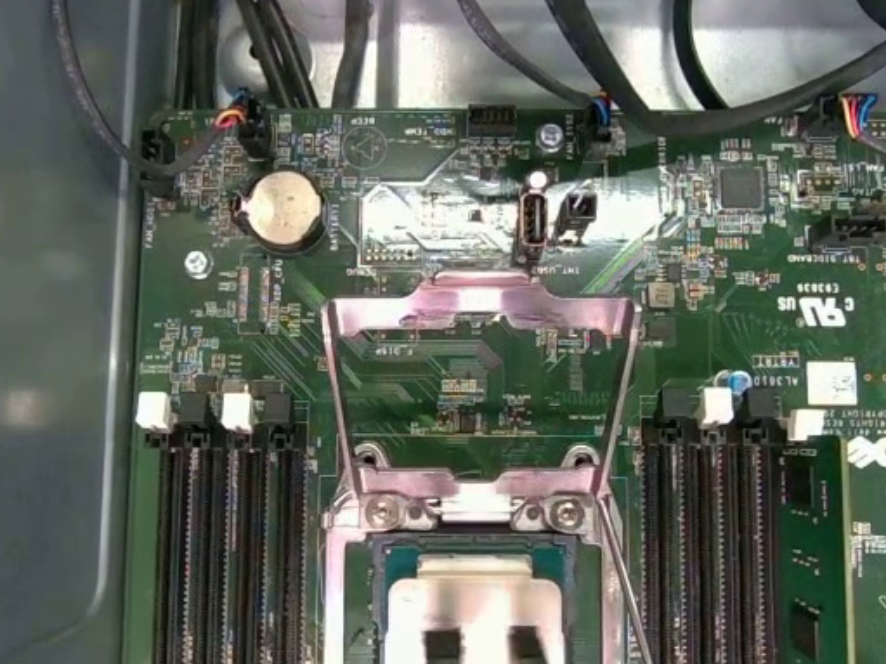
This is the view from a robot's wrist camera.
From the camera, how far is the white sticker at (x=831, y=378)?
18.0 cm
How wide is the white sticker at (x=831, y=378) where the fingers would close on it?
1.3 cm
